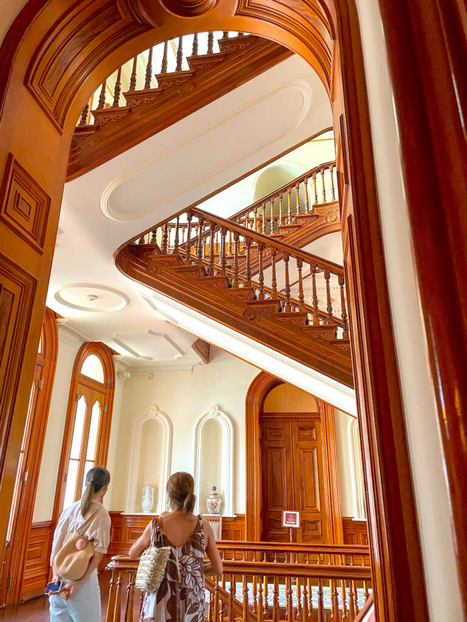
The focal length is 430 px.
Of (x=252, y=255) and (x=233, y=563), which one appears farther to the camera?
(x=252, y=255)

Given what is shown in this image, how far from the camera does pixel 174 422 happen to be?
8.68 metres

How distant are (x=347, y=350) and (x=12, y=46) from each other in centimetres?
349

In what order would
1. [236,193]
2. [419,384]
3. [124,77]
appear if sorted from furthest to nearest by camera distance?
[236,193], [124,77], [419,384]

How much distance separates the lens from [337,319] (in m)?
4.59

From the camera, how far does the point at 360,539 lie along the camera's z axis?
723 cm

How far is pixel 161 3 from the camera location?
2182mm

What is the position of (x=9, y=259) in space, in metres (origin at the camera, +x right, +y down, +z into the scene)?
(-0.84, -0.19, 1.60)

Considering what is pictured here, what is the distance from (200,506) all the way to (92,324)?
3.94 metres

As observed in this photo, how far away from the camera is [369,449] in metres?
0.91

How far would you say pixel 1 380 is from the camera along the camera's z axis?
153 centimetres

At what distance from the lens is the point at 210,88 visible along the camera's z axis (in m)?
3.31

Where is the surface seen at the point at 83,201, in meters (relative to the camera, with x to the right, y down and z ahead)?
(-1.45, -1.06, 4.13)

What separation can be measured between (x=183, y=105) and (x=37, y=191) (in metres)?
1.99

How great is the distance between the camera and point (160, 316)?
259 inches

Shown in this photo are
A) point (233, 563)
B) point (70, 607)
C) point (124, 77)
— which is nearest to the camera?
point (70, 607)

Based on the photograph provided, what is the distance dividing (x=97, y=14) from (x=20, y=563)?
6546 millimetres

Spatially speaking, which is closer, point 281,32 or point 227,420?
point 281,32

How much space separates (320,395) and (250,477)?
10.1 ft

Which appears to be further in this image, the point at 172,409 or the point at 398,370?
the point at 172,409

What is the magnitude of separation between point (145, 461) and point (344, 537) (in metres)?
3.99

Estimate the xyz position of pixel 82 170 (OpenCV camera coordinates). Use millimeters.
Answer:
(-1299, -1210, 3678)

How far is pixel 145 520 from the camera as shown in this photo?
7.90 meters
